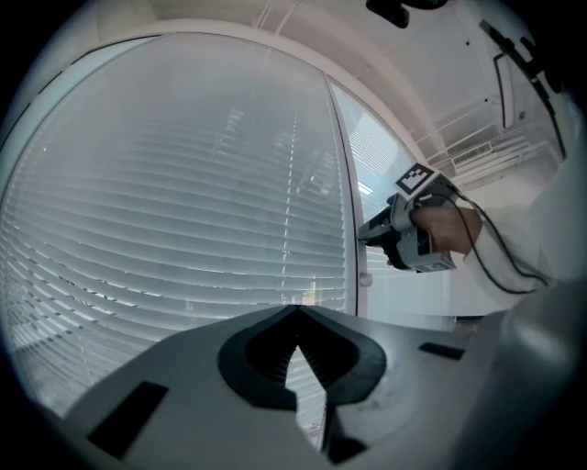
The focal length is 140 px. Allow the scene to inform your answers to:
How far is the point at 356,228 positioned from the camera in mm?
317

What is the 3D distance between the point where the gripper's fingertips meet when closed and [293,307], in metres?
0.02

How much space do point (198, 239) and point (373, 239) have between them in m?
0.31

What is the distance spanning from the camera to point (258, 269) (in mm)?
221

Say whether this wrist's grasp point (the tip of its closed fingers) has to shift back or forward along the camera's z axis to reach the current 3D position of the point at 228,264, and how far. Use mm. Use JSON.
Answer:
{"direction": "forward", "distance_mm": 92}

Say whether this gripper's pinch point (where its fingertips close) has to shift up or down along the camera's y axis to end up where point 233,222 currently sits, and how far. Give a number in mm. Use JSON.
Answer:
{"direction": "up", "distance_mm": 74}

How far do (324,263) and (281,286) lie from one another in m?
0.10

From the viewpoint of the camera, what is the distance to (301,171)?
1.018 feet

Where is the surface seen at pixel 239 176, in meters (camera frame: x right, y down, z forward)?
(-0.104, -0.111, 0.241)

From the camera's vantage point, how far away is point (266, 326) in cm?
6.9

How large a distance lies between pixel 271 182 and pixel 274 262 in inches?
6.32

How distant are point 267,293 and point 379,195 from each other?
1.651 ft

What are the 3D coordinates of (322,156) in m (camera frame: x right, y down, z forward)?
(0.079, -0.223, 0.358)

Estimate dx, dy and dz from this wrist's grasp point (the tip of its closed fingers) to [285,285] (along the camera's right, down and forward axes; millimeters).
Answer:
(-24, 37, 126)

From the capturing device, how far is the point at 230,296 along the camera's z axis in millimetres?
192

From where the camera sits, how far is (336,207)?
33.2 centimetres

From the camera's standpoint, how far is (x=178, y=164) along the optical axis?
189mm

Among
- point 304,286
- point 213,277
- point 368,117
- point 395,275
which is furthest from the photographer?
point 368,117

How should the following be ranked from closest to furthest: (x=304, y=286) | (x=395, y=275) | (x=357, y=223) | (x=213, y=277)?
(x=213, y=277), (x=304, y=286), (x=357, y=223), (x=395, y=275)

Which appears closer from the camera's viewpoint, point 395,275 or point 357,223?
point 357,223

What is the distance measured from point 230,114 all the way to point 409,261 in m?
0.47

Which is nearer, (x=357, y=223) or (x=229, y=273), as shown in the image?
(x=229, y=273)

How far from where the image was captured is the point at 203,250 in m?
0.19

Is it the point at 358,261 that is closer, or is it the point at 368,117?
the point at 358,261

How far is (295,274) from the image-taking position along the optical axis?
0.25 m

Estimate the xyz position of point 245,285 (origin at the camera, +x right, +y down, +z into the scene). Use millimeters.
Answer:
(-78, 81, 206)

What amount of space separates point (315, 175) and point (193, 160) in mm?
270
